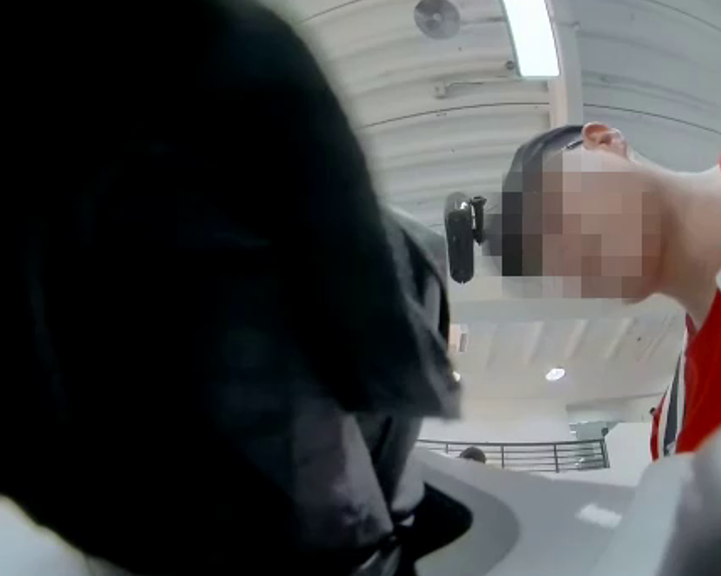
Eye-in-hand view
- Is the spot at pixel x=405, y=103 less than 8 feet from the camera?
- Yes.
- Guess how far the spot at pixel x=484, y=133 is from the lens. I need it in feet. Answer in a sentence.
- The camera sees the spot at pixel x=484, y=133 at a depth of 4.5 feet.
- farther from camera: the spot at pixel x=432, y=105 or the spot at pixel x=410, y=181? Answer in a sentence.
- Seen from the camera, of the spot at pixel x=432, y=105 and the spot at pixel x=410, y=181 the further one is the spot at pixel x=410, y=181.
- What is the distance between the spot at pixel x=405, y=103 and the spot at pixel x=442, y=120, measured point to point? I need it in feet. Answer in a sentence.
- distance from the spot at pixel x=405, y=103 to the spot at pixel x=442, y=120 is roughly 0.7 feet
- How far away from the viewer does the spot at pixel x=442, y=120 sit? I need it in feet. Answer in a sentence.
- The spot at pixel x=442, y=120 is at a depth of 4.5 feet.
- From the camera, how far is the spot at pixel x=384, y=127? I need it in feet. Answer in a sentence.
- The spot at pixel x=384, y=127 has a depth from the camera of 4.8 feet.
- Report the depth value at the spot at pixel x=477, y=140. I need it in feet. Answer in a sentence.
- Measured from the camera, the spot at pixel x=477, y=140 is 4.6 feet away.
